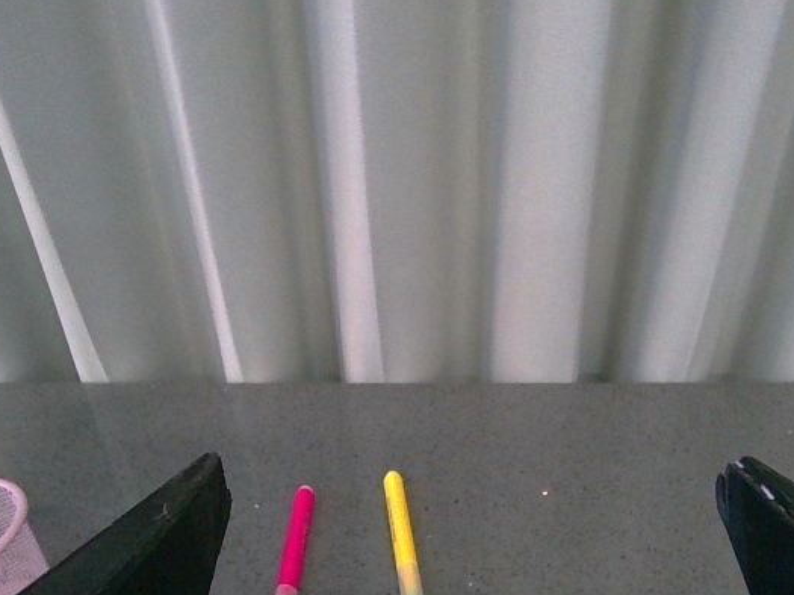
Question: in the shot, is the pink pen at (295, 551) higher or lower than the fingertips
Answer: The pink pen at (295, 551) is lower in the shot.

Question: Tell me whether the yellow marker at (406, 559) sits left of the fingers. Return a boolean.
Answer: true

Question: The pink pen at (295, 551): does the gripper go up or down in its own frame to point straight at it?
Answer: It's down in the gripper's frame.

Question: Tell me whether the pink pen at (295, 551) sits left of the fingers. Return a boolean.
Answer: true

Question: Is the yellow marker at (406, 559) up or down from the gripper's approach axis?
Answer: It's down in the gripper's frame.

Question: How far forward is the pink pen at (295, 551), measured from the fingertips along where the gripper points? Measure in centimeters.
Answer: Estimated 22.6 centimeters.

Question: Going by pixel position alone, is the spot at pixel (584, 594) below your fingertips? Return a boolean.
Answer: True.

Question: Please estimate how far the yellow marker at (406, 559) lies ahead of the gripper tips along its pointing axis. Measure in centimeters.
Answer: About 22.0 centimeters, forward only.

